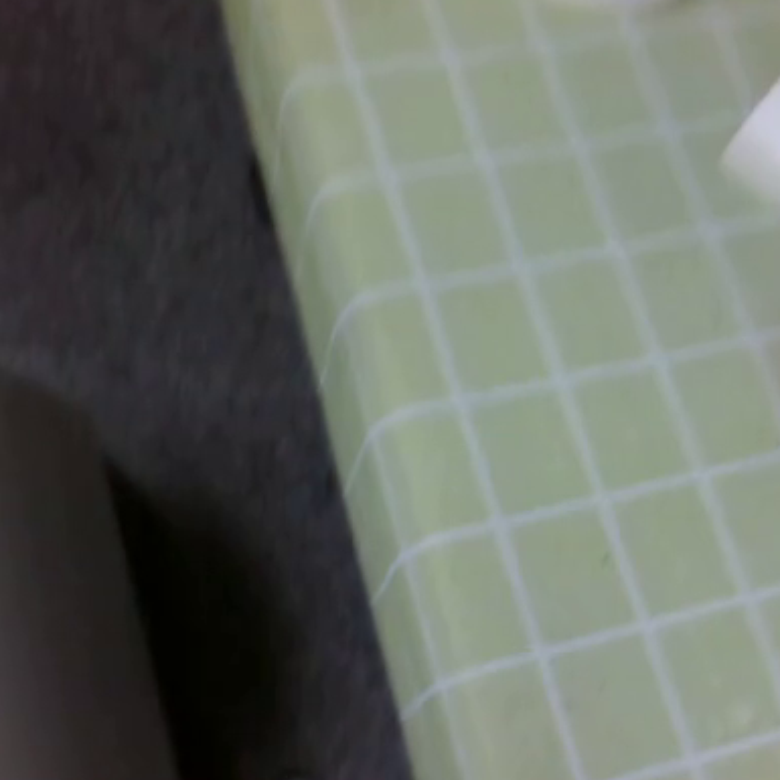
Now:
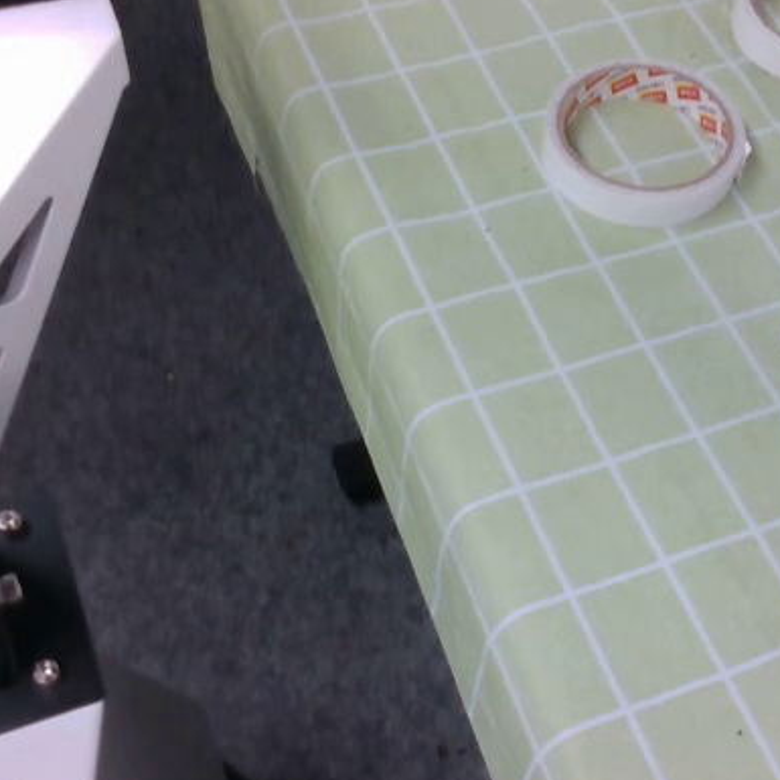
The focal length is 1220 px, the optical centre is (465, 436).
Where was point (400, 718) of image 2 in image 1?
[289, 444]
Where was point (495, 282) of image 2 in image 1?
[426, 48]
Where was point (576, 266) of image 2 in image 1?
[517, 44]
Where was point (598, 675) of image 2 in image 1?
[475, 487]
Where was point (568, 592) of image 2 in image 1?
[457, 396]
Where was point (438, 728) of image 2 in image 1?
[326, 459]
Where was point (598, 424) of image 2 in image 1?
[517, 223]
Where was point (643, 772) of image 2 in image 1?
[503, 587]
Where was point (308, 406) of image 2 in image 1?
[229, 107]
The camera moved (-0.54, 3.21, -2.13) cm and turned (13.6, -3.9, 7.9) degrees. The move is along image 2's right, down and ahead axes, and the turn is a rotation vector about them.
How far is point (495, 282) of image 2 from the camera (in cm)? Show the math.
Match in image 1: (426, 48)
Lens distortion: small
Without the rotation = (426, 48) rotated by (-13.6, 3.9, -7.9) degrees = (478, 352)
Disparity in y = 352 − 282 = 70 px
Pixels from centre = 352 − 436 = -84 px
Depth = (focal length × move down − pixels from centre × move ahead) ÷ disparity = (1220 × 3.21 − (-84) × (-2.13)) ÷ 70 = (3916.2 − 178.92) ÷ 70 = 3737.28 ÷ 70 = 53.4 cm
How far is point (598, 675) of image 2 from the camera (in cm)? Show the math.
Match in image 1: (475, 487)
Lens distortion: small
Without the rotation = (475, 487) rotated by (-13.6, 3.9, -7.9) degrees = (588, 778)
Disparity in y = 778 − 675 = 103 px
Pixels from centre = 778 − 436 = 342 px
Depth = (focal length × move down − pixels from centre × move ahead) ÷ disparity = (1220 × 3.21 − 342 × (-2.13)) ÷ 103 = (3916.2 − (-728.46)) ÷ 103 = 4644.66 ÷ 103 = 45.1 cm
